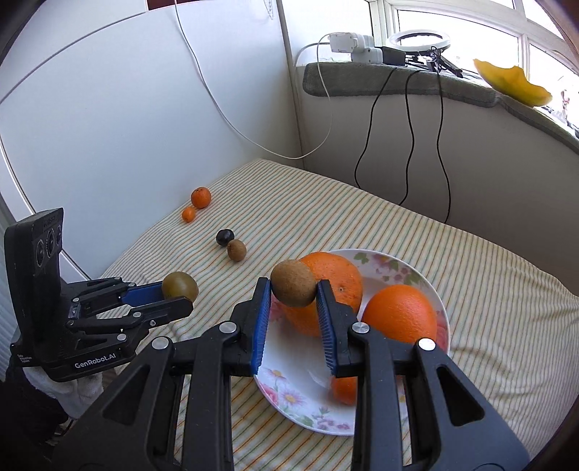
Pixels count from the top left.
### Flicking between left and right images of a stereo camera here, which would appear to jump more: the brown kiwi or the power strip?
the brown kiwi

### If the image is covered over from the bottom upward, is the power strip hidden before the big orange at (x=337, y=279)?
no

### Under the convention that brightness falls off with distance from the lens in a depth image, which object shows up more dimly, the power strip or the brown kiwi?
the power strip

